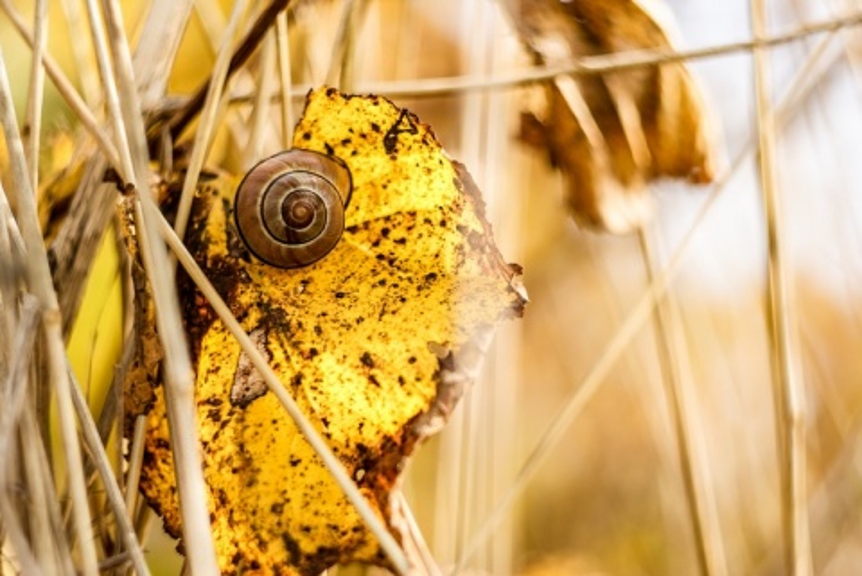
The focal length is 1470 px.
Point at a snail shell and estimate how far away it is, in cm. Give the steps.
Pixel: (293, 207)
Edges: (254, 253), (334, 158)
Apparent span = √((334 - 254)² + (253 - 158)²) = 124 px
Real span ≈ 2.0 cm
Distance from the camera = focal length × real span / apparent span = 1470 × 2.0 / 124 = 23.7 cm
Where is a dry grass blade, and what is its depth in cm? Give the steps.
Pixel: (627, 327)
Edges: (451, 575), (821, 43)
Apparent span = √((821 - 451)² + (575 - 43)²) = 648 px
Real span ≈ 13.2 cm
Distance from the camera = focal length × real span / apparent span = 1470 × 13.2 / 648 = 29.9 cm
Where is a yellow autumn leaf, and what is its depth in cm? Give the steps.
Pixel: (333, 345)
Edges: (232, 571), (430, 130)
Apparent span = √((430 - 232)² + (571 - 130)²) = 483 px
Real span ≈ 7.8 cm
Distance from the camera = focal length × real span / apparent span = 1470 × 7.8 / 483 = 23.7 cm
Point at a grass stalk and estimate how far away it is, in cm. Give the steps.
Pixel: (685, 433)
Edges: (642, 228), (717, 573)
Apparent span = √((717 - 642)² + (573 - 228)²) = 353 px
Real span ≈ 7.3 cm
Distance from the camera = focal length × real span / apparent span = 1470 × 7.3 / 353 = 30.4 cm
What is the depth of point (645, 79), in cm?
28.2
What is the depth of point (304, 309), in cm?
24.0
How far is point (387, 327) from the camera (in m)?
0.238
